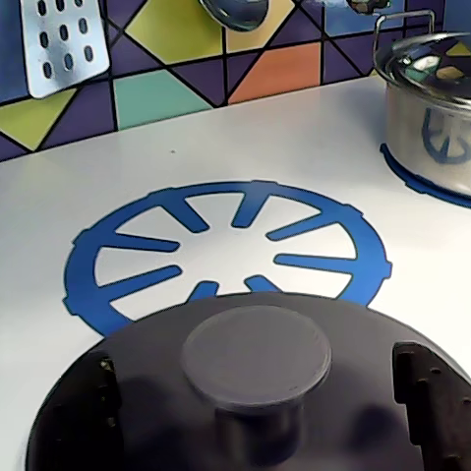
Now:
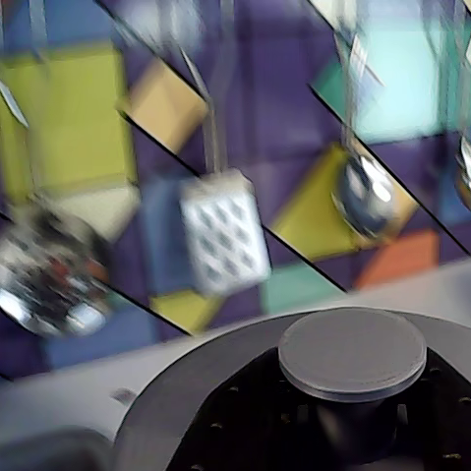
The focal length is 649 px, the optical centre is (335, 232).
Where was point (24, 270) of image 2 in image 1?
out of view
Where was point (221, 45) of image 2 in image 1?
out of view
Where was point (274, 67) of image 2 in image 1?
out of view
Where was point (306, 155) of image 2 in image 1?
out of view
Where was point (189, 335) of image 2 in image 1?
[24, 155]
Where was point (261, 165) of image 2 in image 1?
out of view
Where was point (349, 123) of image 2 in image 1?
out of view
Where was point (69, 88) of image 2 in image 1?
out of view
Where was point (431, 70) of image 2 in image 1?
out of view
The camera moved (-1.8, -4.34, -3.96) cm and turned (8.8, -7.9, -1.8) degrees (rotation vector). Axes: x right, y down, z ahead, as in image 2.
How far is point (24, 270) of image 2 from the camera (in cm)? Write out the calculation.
Match in image 1: out of view, so can't triangulate
Depth: about 26.4 cm
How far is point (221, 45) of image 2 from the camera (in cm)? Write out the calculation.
Match in image 1: out of view, so can't triangulate
Depth: about 26.4 cm
